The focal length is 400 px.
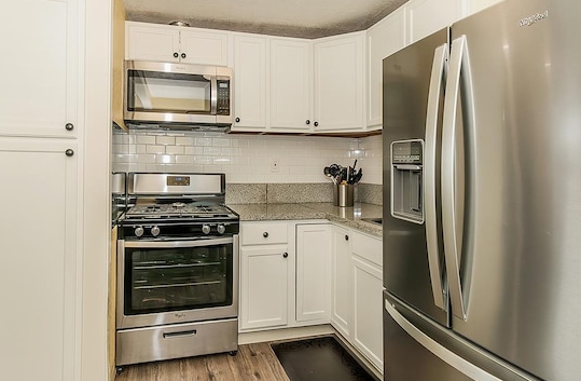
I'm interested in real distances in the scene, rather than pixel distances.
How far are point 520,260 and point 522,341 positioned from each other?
210 millimetres

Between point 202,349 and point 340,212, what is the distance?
4.17 feet

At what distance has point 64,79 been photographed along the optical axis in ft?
6.01

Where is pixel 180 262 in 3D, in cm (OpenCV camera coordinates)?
(-67, 44, 238)

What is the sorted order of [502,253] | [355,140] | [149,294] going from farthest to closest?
[355,140], [149,294], [502,253]

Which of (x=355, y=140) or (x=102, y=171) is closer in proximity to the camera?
(x=102, y=171)

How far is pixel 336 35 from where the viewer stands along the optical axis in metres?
3.15

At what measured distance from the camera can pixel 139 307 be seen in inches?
90.9

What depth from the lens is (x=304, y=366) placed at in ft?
7.74

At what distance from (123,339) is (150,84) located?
1575mm

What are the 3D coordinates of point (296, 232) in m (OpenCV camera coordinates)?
(0.04, 0.28, 2.65)

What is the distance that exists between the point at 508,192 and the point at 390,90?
72 cm

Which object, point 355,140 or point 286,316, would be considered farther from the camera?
point 355,140

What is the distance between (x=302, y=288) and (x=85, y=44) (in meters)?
1.89

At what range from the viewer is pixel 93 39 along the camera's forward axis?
6.10 ft

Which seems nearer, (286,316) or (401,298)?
(401,298)

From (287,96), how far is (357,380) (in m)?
1.94

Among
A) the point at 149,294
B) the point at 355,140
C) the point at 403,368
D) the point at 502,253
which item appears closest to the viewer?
the point at 502,253

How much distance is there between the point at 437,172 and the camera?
127 cm

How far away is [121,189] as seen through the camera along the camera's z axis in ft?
8.56

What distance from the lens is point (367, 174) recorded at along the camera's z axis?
3291mm

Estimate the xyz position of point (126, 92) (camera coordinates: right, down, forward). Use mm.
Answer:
(-1042, -623, 2507)

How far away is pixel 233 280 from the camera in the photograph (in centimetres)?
247
